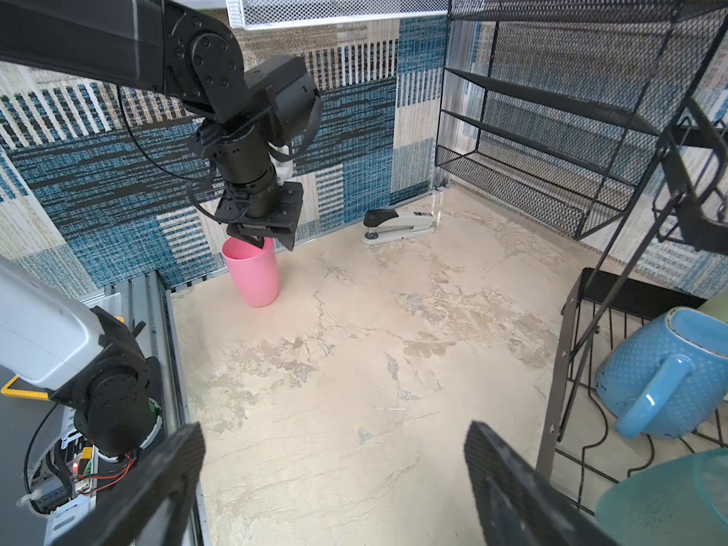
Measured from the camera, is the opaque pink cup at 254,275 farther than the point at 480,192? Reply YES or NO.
NO

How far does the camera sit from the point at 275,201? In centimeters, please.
Around 35.9 centimeters.

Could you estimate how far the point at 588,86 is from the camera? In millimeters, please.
The camera is 554 millimeters from the point at 588,86.

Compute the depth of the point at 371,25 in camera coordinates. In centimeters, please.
That's 57.9 centimeters.

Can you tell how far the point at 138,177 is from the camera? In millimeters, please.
488 millimeters.

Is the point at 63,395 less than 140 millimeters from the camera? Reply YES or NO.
NO

